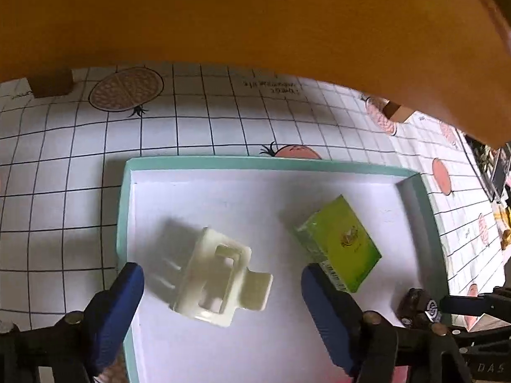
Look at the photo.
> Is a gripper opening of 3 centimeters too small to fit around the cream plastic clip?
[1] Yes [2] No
[1]
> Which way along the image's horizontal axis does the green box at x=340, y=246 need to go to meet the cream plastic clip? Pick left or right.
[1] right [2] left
[2]
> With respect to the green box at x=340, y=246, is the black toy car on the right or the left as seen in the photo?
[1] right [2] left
[1]
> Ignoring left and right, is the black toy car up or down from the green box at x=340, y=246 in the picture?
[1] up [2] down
[2]
